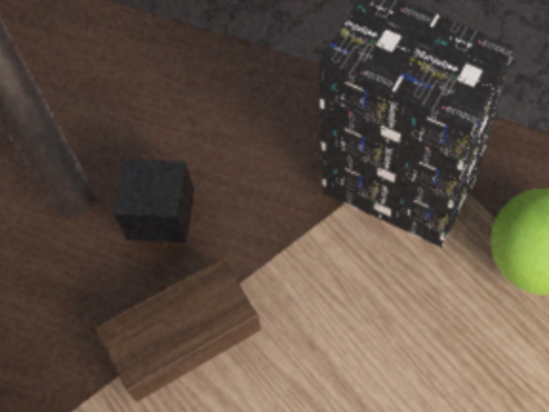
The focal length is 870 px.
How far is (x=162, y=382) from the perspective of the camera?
57.5 centimetres

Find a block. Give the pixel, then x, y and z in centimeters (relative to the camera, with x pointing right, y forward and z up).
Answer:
(178,329), at (-6.0, 56.8, -7.7)

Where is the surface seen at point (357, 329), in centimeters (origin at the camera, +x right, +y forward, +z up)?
(5.6, 59.0, -8.3)

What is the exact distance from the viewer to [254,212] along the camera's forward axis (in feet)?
2.087

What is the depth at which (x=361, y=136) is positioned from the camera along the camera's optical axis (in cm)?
53.8

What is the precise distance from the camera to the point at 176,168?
608 mm

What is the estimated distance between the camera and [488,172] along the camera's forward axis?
638 millimetres

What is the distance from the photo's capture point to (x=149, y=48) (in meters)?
0.706

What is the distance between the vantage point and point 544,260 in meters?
0.541

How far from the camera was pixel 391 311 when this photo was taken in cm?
59.4

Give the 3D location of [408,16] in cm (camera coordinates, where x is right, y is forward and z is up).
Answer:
(7.8, 50.1, 11.1)

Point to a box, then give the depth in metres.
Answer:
(406,113), 0.488 metres
